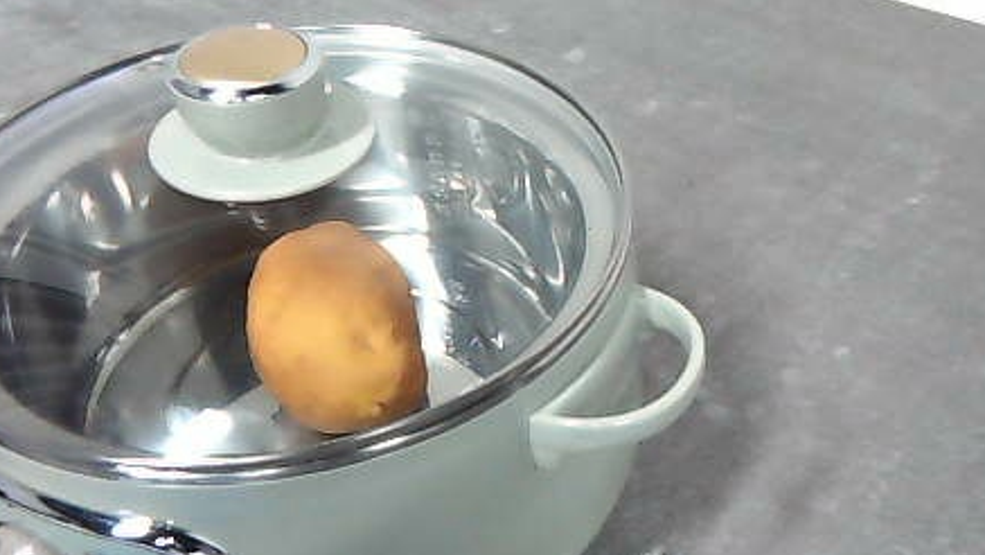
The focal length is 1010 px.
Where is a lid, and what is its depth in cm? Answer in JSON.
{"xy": [75, 287], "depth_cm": 39.8}
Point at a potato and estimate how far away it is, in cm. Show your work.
Pixel: (336, 350)
Edges: (249, 346), (414, 310)
Apparent size = √((414 - 249)² + (346 - 310)²) = 169 px
Real size ≈ 6.0 cm
Depth = focal length × real size / apparent size = 1010 × 6.0 / 169 = 35.9 cm
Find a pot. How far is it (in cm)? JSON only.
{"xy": [181, 531], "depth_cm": 28.5}
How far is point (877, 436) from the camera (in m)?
0.465
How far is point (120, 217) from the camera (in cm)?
41.2
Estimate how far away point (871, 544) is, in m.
0.424
